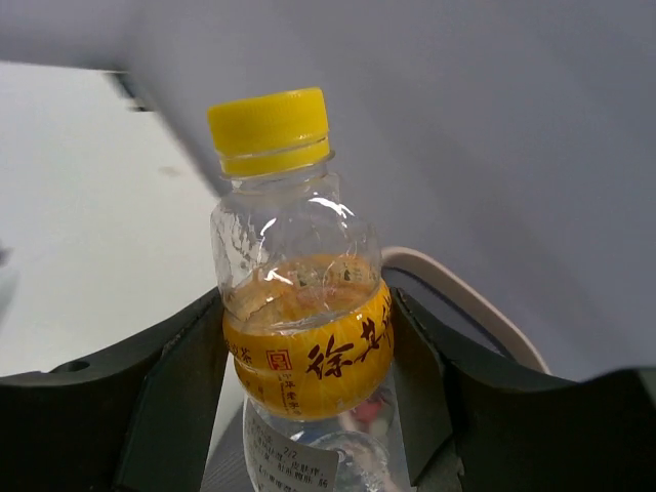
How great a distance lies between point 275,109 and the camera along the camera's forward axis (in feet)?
0.341

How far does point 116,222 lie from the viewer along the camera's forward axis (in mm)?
589

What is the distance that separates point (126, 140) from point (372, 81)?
445mm

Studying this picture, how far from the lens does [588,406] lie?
4.1 centimetres

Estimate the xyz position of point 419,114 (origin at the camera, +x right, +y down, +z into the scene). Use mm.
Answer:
(120, -181, 525)

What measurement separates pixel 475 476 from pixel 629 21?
1.635 ft

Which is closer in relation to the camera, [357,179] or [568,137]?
[568,137]

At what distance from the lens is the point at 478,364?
8.0 centimetres

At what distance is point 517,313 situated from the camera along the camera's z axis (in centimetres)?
52.1

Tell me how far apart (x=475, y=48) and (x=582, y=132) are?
0.156 m

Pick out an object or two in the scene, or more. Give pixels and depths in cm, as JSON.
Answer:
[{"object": "bottle", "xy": [301, 328], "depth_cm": 11.1}]

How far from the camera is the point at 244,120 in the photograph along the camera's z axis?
105 millimetres

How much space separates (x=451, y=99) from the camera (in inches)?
19.61

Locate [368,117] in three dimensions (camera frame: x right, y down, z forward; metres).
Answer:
(0.057, -0.190, 0.566)

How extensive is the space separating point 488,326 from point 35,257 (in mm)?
548

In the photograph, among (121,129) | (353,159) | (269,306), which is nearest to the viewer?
(269,306)

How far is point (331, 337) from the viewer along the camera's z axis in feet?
0.364
